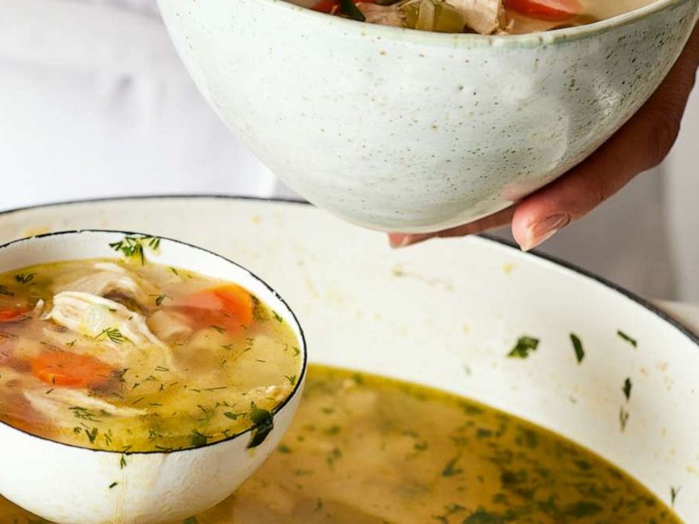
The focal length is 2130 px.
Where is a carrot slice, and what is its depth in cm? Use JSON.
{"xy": [219, 306], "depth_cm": 54.0}
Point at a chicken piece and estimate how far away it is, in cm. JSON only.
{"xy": [73, 403], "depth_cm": 50.6}
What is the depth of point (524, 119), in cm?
47.3
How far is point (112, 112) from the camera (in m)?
0.764
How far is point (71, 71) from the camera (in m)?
0.756
